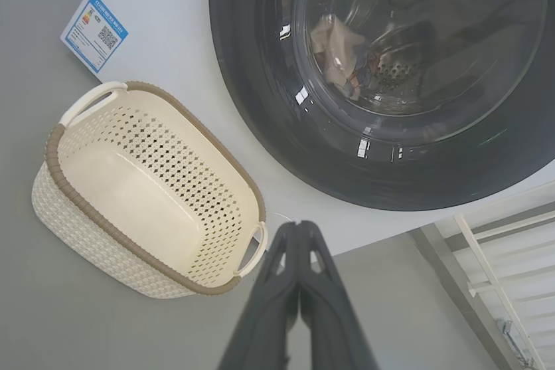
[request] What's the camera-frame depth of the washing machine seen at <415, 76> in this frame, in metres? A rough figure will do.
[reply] 0.45 metres
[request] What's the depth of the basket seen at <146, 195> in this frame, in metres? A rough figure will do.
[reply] 0.52 metres
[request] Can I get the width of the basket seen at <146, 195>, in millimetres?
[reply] 271 millimetres
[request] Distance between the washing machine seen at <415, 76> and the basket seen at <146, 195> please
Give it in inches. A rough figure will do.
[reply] 18 inches
